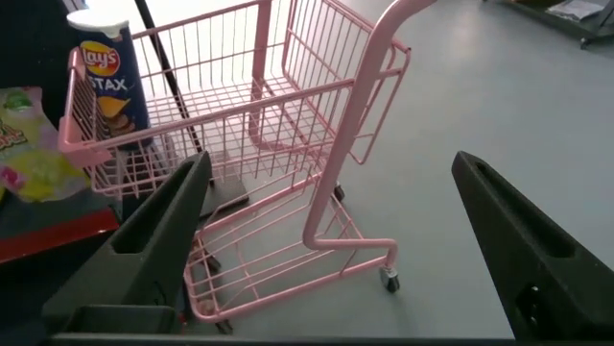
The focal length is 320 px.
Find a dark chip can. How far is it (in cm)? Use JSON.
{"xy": [106, 46], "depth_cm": 41.6}
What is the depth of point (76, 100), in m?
0.466
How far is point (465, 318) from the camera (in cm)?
100.4
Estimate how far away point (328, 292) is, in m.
1.058
